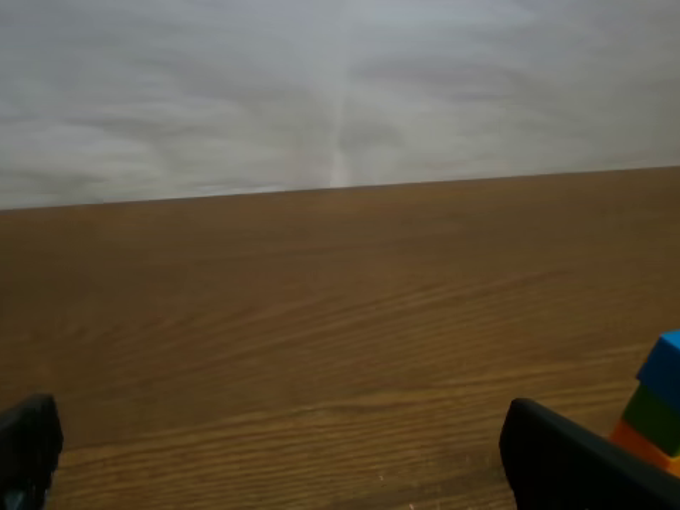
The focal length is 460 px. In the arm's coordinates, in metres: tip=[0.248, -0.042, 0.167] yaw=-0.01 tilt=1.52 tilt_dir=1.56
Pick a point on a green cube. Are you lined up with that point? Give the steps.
Green cube: pixel (670, 420)
Going straight down, the gripper lands: below the image
Gap right in the image ≈ 0.182 m
Gap up in the image ≈ 0.094 m
Image right, in the arm's axes = (cos(yaw), sin(yaw)) = (cos(-0.01), sin(-0.01)) = (1.000, -0.010)
Image up, in the arm's axes = (-sin(yaw), cos(yaw)) = (0.010, 1.000)
Move = gap right × image right + gap up × image up = 0.182 × (1.000, -0.010) + 0.094 × (0.010, 1.000) = (0.183, 0.092) m
New position = tip + move = (0.248, -0.042) + (0.183, 0.092) = (0.431, 0.050) m
Distance to move = √(0.183² + 0.092²) = 0.205 m
Lined up (within 0.02 m)? 0.205 ≥ 0.02, so no
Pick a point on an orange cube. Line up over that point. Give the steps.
Orange cube: pixel (652, 449)
Going straight down, the gripper lands: below the image
Gap right in the image ≈ 0.182 m
Gap up in the image ≈ 0.093 m
Image right, in the arm's axes = (cos(yaw), sin(yaw)) = (cos(-0.01), sin(-0.01)) = (1.000, -0.010)
Image up, in the arm's axes = (-sin(yaw), cos(yaw)) = (0.010, 1.000)
Move = gap right × image right + gap up × image up = 0.182 × (1.000, -0.010) + 0.093 × (0.010, 1.000) = (0.183, 0.091) m
New position = tip + move = (0.248, -0.042) + (0.183, 0.091) = (0.431, 0.049) m
Distance to move = √(0.183² + 0.091²) = 0.204 m
Lined up to begin with (within 0.02 m)? 0.204 ≥ 0.02, so no
